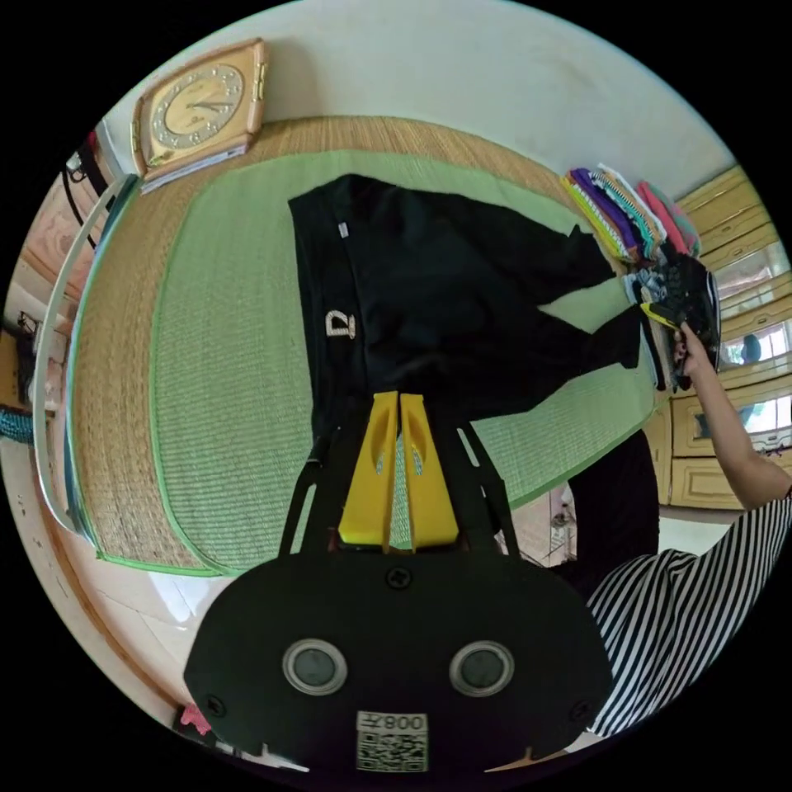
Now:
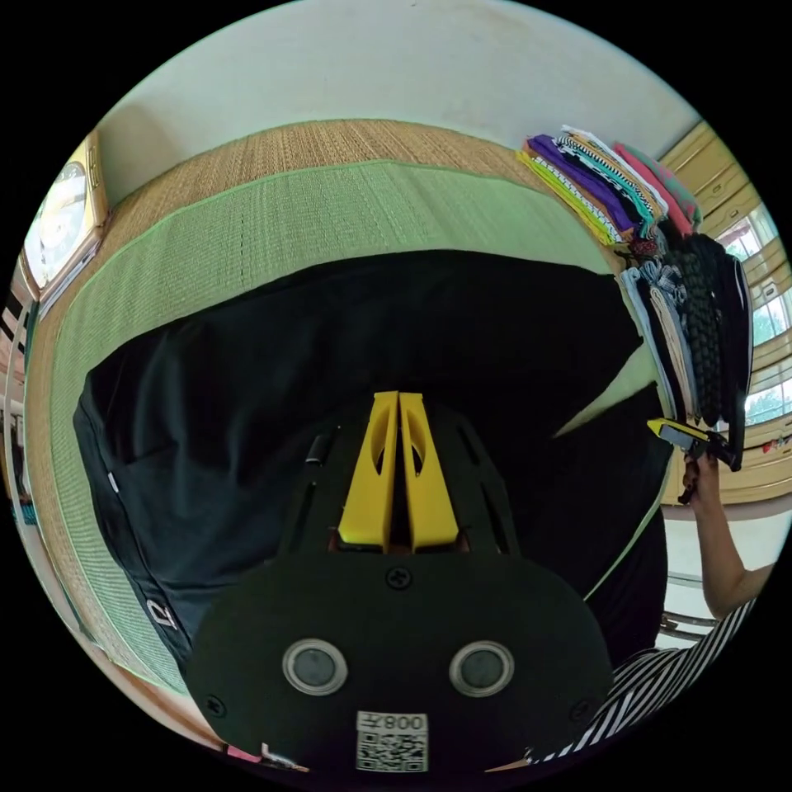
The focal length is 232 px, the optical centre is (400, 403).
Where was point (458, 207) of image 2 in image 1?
[522, 210]
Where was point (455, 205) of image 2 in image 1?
[521, 209]
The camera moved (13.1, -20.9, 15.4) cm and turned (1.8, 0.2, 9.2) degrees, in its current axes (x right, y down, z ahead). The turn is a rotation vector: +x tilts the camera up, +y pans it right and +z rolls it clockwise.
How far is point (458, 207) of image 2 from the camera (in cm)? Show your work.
Same point in image 1: (522, 210)
Lens distortion: too large to triangulate
Depth by eye ≈ 25.0 cm
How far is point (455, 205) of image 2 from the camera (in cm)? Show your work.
Same point in image 1: (521, 209)
Lens distortion: too large to triangulate
Depth by eye ≈ 25.0 cm
